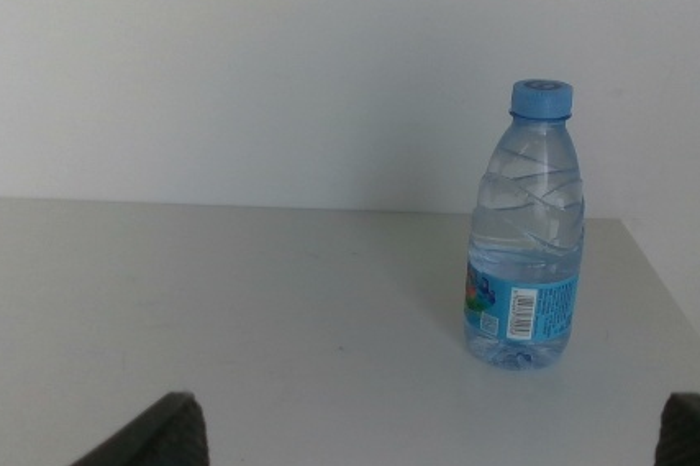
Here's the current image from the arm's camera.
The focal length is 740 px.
The real width of the bottle is roughly 2.4 in.
The bottle @ (525, 228) and the blue cap @ (540, 102) sit about 2.7 in from each other.
The estimated length of the bottle is 6.5 in.
